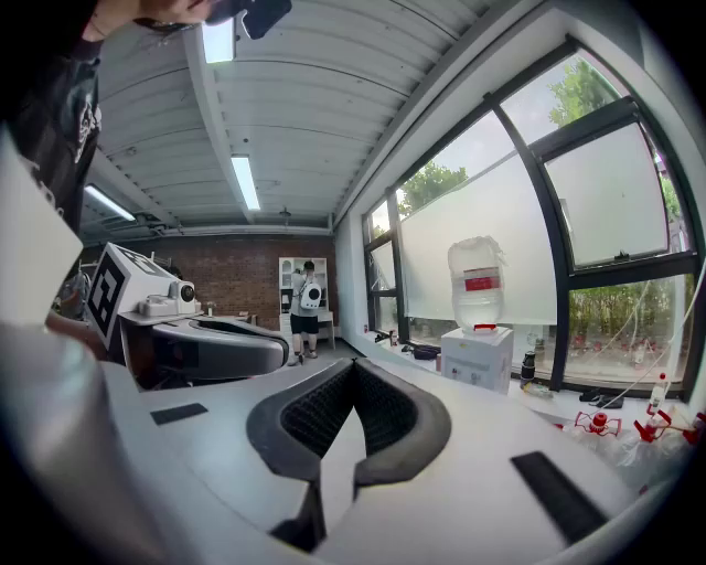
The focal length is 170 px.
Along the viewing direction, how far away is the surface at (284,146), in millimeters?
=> 1623 mm
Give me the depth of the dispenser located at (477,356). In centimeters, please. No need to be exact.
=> 63 cm
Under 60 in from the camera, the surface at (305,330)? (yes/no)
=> no
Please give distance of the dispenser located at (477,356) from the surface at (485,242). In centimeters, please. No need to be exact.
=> 54 cm
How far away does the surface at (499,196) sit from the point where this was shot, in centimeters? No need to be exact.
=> 97 cm
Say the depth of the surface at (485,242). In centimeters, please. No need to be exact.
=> 68 cm
